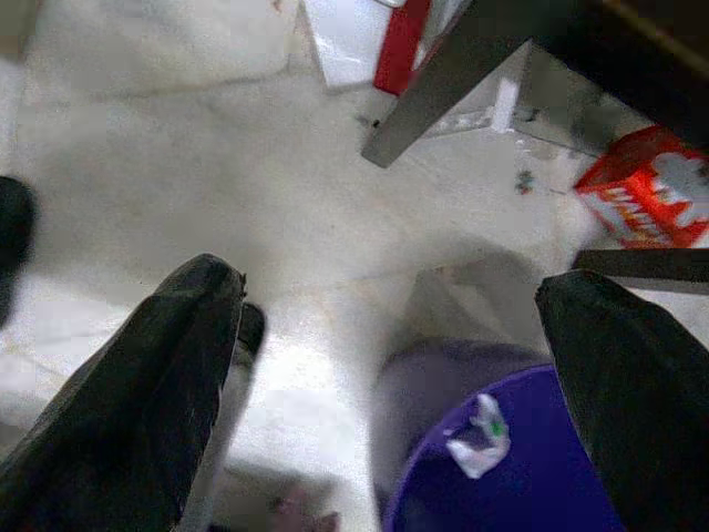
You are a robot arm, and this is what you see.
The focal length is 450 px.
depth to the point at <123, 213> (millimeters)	583
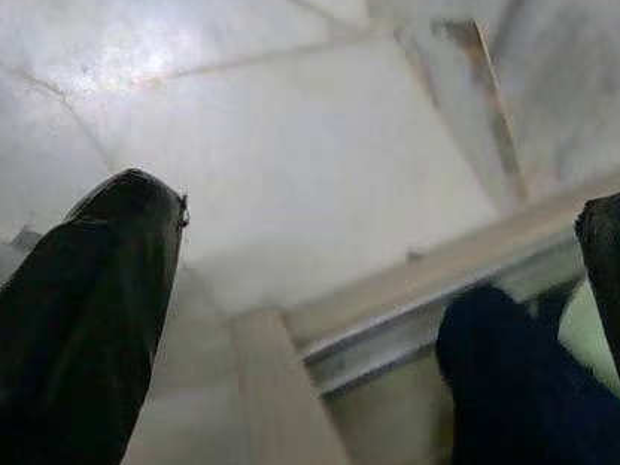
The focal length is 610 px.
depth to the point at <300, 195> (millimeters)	609
